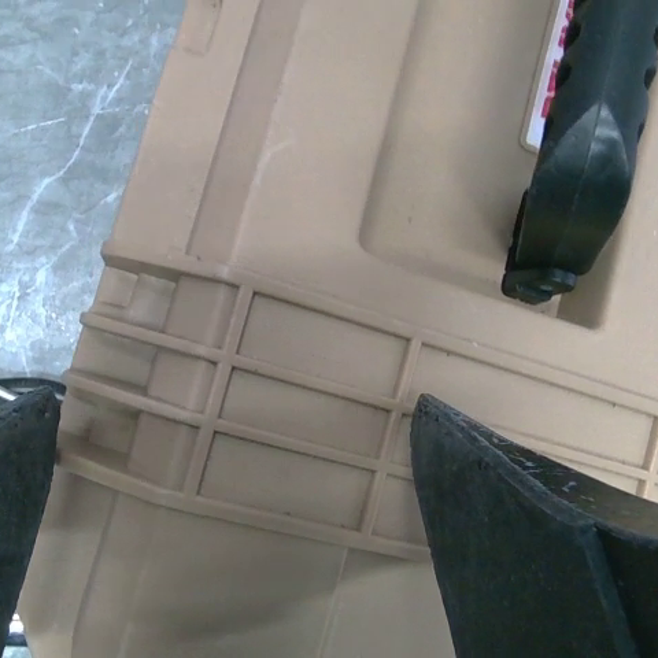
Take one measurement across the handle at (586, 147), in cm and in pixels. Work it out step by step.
Actual span ≈ 2.3 cm
Edges: (541, 136), (635, 161)
Span in pixels = sqrt((635 - 541)^2 + (161 - 136)^2) = 97 px
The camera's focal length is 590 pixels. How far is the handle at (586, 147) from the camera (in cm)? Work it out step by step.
Distance from the camera = focal length * actual span / span in pixels = 590 * 2.3 / 97 = 14.0 cm
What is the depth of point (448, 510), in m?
0.12
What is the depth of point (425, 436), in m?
0.13
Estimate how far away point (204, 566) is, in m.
0.14
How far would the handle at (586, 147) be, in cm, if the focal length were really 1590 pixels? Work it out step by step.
Distance from the camera = focal length * actual span / span in pixels = 1590 * 2.3 / 97 = 37.7 cm
